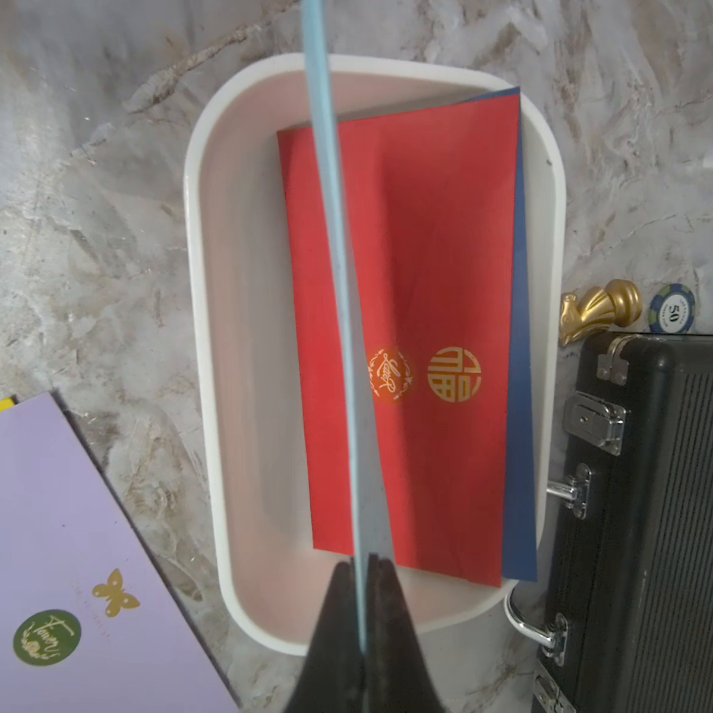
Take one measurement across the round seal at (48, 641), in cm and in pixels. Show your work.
Physical span ≈ 3.0 cm
Edge pixels: (38, 613), (56, 662)
Apparent span = √((56 - 38)² + (662 - 613)²) = 52 px
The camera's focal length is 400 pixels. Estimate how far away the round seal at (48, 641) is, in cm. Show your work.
Distance = focal length × physical span / apparent span = 400 × 3.0 / 52 = 23.1 cm
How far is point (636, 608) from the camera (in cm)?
24.2
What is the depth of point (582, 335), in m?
0.265
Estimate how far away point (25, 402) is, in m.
0.201
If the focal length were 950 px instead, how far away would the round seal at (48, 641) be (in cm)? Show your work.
Distance = focal length × physical span / apparent span = 950 × 3.0 / 52 = 54.8 cm
